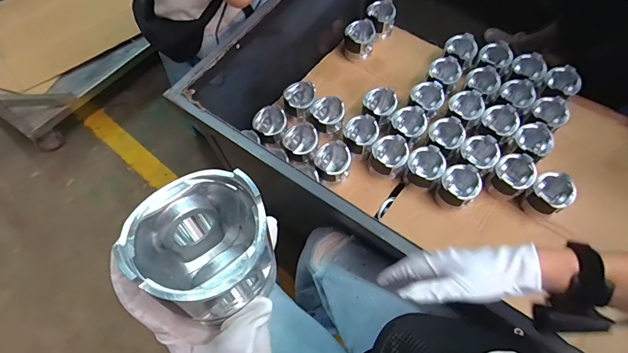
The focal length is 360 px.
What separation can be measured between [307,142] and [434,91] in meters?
0.336

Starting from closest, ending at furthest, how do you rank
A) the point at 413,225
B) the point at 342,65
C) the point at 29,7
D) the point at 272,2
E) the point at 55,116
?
the point at 272,2
the point at 413,225
the point at 342,65
the point at 55,116
the point at 29,7

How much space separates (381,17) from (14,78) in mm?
1411

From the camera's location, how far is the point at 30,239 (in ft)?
4.337

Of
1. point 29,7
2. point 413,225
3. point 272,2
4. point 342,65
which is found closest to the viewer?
point 272,2

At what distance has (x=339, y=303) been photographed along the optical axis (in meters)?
0.643

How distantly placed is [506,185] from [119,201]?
4.073 feet

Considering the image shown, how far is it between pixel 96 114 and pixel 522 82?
1524mm

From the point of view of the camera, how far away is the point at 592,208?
2.685 feet

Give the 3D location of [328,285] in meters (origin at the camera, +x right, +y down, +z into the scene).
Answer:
(0.027, 0.197, 0.660)

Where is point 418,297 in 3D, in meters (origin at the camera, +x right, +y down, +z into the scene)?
(0.110, 0.128, 0.384)

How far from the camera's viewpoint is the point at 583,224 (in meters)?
0.827

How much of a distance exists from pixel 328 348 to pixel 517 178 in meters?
0.561

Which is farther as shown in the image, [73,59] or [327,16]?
[73,59]

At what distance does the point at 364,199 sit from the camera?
0.877 meters

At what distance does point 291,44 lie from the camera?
106.8 cm

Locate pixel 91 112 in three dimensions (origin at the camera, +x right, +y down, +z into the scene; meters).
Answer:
(-0.911, -0.265, 1.497)

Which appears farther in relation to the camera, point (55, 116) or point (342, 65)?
point (55, 116)

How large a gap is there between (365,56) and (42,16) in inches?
52.53

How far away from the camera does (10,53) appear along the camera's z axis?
1.423m

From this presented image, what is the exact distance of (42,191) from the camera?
1.370m

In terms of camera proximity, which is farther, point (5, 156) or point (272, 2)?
point (5, 156)

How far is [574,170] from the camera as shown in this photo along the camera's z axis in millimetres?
835
